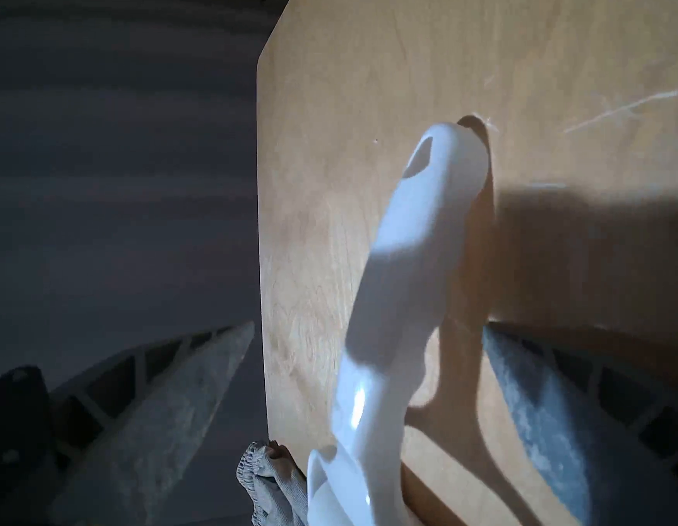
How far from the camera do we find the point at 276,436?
428 mm

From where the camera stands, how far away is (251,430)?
3.676ft

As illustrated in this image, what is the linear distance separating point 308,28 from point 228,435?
111.1 centimetres

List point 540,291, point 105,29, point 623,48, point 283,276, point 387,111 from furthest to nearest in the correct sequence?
point 105,29
point 283,276
point 387,111
point 540,291
point 623,48

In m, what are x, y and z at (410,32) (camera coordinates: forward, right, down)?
(0.143, 0.029, -0.096)

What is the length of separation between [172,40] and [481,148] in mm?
1036

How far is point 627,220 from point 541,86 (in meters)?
0.04

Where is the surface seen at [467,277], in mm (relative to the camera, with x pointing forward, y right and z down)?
(127, 44, 6)

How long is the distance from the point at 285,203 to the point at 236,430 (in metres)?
0.97

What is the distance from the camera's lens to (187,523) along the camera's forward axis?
106.1 centimetres

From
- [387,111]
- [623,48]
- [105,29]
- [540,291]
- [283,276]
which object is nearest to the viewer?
[623,48]

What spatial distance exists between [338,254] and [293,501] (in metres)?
0.23

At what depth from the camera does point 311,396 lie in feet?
0.98

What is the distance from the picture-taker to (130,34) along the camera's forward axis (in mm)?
834

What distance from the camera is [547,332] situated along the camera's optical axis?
3.88 inches

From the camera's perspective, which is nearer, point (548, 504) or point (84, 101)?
point (548, 504)

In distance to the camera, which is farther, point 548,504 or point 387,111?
point 387,111

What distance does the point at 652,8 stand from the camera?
0.198ft

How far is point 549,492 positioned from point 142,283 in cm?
102.1

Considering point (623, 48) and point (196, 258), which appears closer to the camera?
point (623, 48)

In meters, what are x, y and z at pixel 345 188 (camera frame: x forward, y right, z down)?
(0.214, 0.003, -0.042)

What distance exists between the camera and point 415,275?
105 mm

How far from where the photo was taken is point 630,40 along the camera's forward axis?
6.7 centimetres
